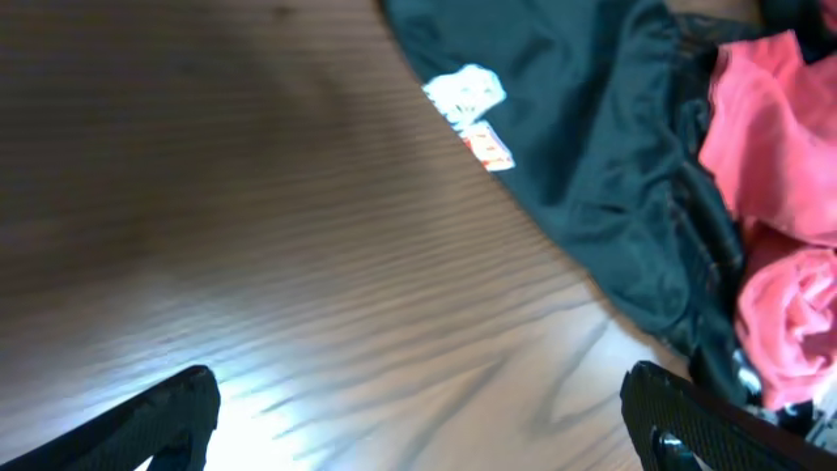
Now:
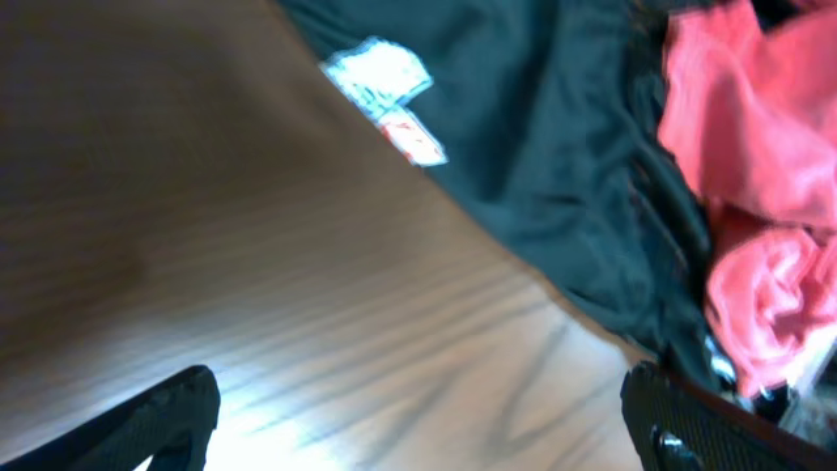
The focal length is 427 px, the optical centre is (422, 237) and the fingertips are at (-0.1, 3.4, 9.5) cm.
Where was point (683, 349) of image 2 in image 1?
[713, 358]
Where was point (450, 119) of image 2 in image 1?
[519, 131]
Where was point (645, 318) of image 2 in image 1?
[679, 323]
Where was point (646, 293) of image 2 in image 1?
[682, 299]
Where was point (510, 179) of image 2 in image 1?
[569, 186]
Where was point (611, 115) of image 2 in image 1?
[658, 135]
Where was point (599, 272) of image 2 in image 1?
[640, 277]
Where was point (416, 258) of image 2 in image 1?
[470, 252]
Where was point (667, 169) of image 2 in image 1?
[706, 187]
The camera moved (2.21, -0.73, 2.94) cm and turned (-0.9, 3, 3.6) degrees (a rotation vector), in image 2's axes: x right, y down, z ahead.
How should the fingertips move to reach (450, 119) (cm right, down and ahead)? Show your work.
In image 1: (519, 131)
Lens distortion: small
Corrected for the turn = (519, 131) rotated by (0.9, -3, -3.6) degrees = (489, 120)
Shift in x = 489 - 450 = 39 px
Pixels from centre = 489 - 422 = 67 px
Depth = (focal length * move right - pixels from centre * move ahead) / shift = (427 * 2.21 - 67 * 2.94) / 39 = (943.67 - 196.98) / 39 = 746.69 / 39 = 19.1 cm
Right of the camera = (x - centre x) * depth / focal length = (450 - 422) * 19.1 / 427 = 1.3 cm
Down from the camera = (y - centre y) * depth / focal length = (119 - 237) * 19.1 / 427 = -5.3 cm
Offset = (right, down, depth) - fingertips = (1.3, -5.3, 19.1) - (-0.1, 3.4, 9.5) = (1.4, -8.7, 9.6) cm
Would closing now pinch that exact spot? no
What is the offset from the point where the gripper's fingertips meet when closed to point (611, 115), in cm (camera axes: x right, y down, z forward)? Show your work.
In image 1: (658, 135)
Lens distortion: small
Corrected for the turn = (658, 135) rotated by (0.9, -3, -3.6) degrees = (624, 117)
Shift in x = 624 - 611 = 13 px
Pixels from centre = 624 - 422 = 202 px
Depth = (focal length * move right - pixels from centre * move ahead) / shift = (427 * 2.21 - 202 * 2.94) / 13 = (943.67 - 593.88) / 13 = 349.79 / 13 = 26.9 cm
Right of the camera = (x - centre x) * depth / focal length = (611 - 422) * 26.9 / 427 = 11.9 cm
Down from the camera = (y - centre y) * depth / focal length = (115 - 237) * 26.9 / 427 = -7.7 cm
Offset = (right, down, depth) - fingertips = (11.9, -7.7, 26.9) - (-0.1, 3.4, 9.5) = (12.0, -11.1, 17.4) cm
Would closing now pinch that exact spot? no
